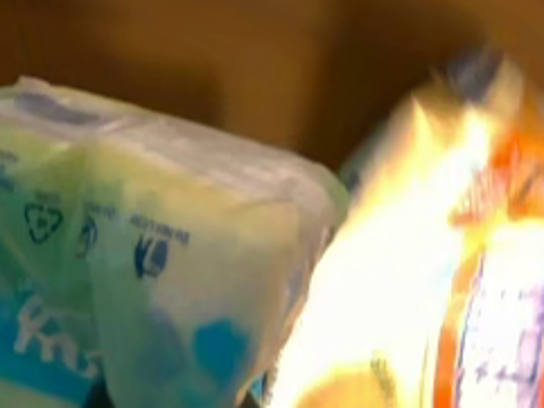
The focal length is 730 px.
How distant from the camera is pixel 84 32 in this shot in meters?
0.176

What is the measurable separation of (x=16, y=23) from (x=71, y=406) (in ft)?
0.337

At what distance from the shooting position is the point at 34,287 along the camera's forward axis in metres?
0.090

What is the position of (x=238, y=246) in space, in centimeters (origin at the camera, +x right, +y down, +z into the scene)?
(-0.4, 0.5, 8.0)

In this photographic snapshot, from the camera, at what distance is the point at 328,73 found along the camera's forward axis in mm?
246

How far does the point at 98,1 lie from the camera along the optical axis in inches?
6.97

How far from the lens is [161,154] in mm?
90

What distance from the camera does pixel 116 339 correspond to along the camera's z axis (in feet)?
0.259

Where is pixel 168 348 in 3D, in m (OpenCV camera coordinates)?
(-0.011, 0.015, 0.078)

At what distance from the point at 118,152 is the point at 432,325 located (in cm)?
18.9

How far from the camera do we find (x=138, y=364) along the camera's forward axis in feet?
0.254

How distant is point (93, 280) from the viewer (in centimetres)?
8.2

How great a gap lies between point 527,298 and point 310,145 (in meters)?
0.090

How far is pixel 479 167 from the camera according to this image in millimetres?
236

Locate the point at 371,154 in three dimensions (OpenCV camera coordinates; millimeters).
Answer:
(28, -15, 225)

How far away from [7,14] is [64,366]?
100mm

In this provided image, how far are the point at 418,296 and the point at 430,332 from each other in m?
0.016
